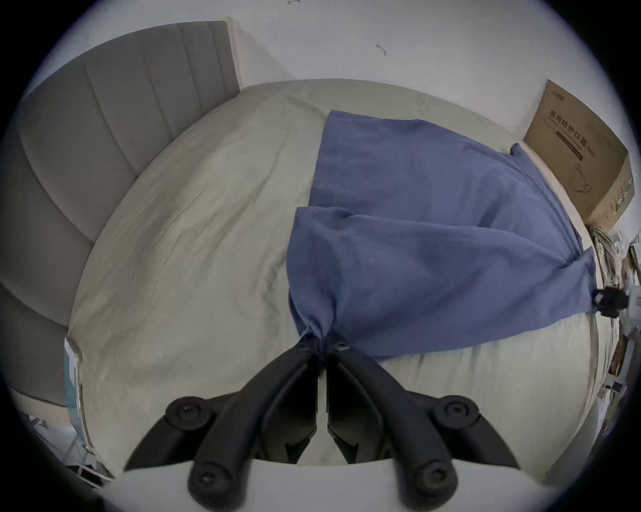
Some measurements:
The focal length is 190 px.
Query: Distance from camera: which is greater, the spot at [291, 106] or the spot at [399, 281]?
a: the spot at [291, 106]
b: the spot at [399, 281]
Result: a
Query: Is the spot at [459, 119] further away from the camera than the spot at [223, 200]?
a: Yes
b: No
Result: a
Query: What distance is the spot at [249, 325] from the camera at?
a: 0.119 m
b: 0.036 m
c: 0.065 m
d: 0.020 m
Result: a
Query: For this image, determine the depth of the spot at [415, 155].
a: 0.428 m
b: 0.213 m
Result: b
